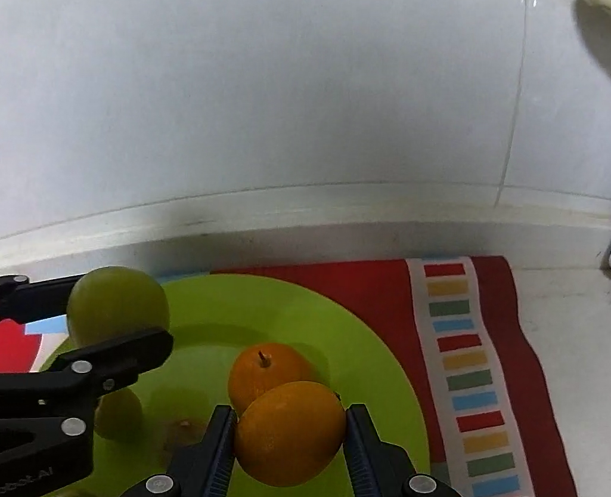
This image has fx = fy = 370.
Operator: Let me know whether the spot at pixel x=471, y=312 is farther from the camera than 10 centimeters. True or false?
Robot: true
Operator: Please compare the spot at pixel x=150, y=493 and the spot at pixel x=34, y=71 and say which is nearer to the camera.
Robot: the spot at pixel x=150, y=493
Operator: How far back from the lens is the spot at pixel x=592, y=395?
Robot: 16.2 centimeters
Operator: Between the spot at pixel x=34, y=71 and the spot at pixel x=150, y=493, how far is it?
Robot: 23.8 centimeters
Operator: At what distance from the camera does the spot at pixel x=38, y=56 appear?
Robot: 15.8 centimeters
